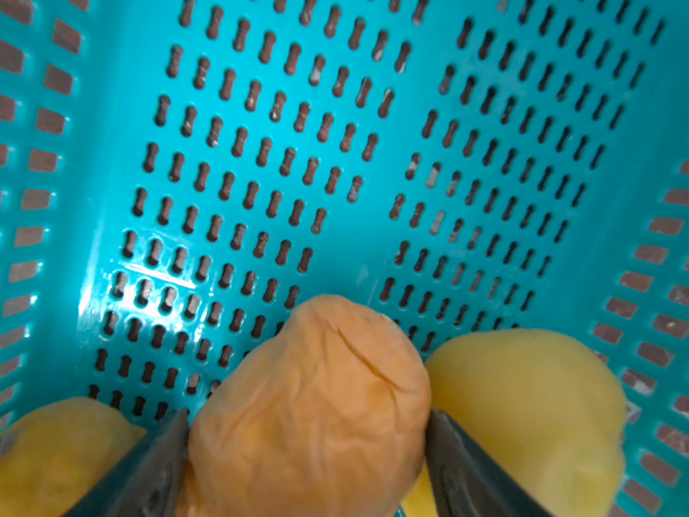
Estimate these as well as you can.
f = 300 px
If motion from the wrinkled orange potato at 312,380's position to the smoother pale yellow potato at 533,398's position continued one more equal step, would it end up to the right or left of the smoother pale yellow potato at 533,398? -> right
Trimming the picture from its left side, which would disappear sooner: the smoother pale yellow potato at 533,398 or the wrinkled orange potato at 312,380? -> the wrinkled orange potato
